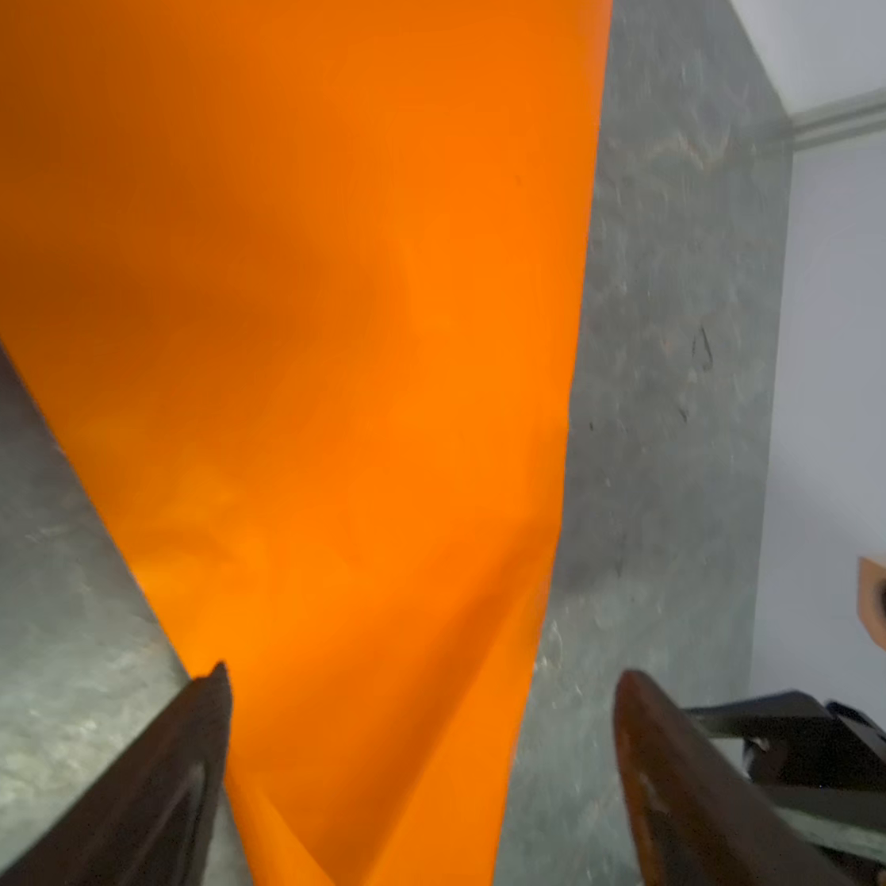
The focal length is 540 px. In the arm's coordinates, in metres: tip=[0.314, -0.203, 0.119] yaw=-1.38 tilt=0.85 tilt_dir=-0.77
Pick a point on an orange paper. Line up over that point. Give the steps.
Orange paper: pixel (332, 507)
Spot straight below the gripper: (208, 589)
Error right in the picture: about 0.039 m
Error up in the picture: about 0.018 m
Picture right, in the arm's axes = (cos(yaw), sin(yaw)) = (cos(-1.38), sin(-1.38)) = (0.190, -0.982)
Picture up, in the arm's axes = (-sin(yaw), cos(yaw)) = (0.982, 0.190)
Move = error right * picture right + error up * picture up = 0.039 * (0.190, -0.982) + 0.018 * (0.982, 0.190) = (0.025, -0.035) m
Goal = tip + move = (0.314, -0.203) + (0.025, -0.035) = (0.339, -0.238) m
Distance to move = sqrt(0.025^2 + (-0.035)^2) = 0.043 m
Already lined up (within 0.02 m)? 0.043 >= 0.02, so no
